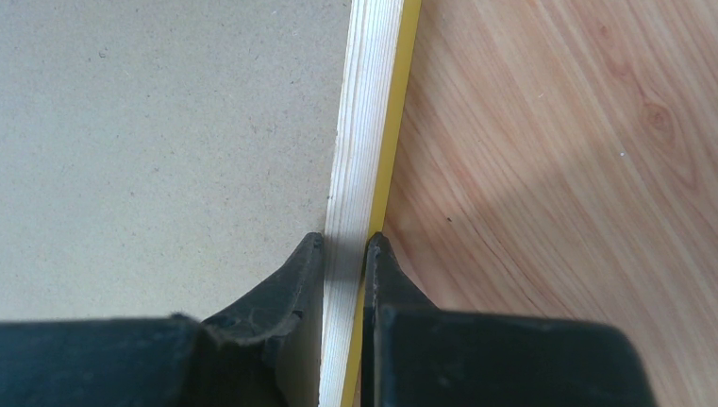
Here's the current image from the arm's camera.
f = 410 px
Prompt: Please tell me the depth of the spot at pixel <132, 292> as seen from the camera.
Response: Approx. 20 centimetres.

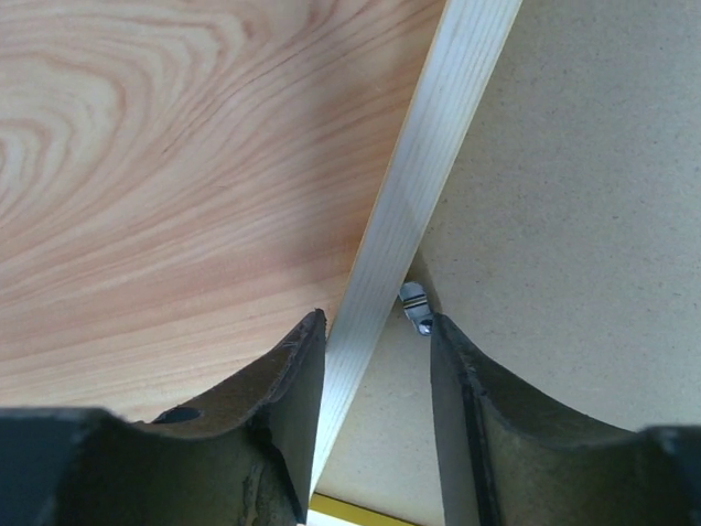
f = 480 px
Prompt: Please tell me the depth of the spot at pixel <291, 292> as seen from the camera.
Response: Approx. 17 centimetres.

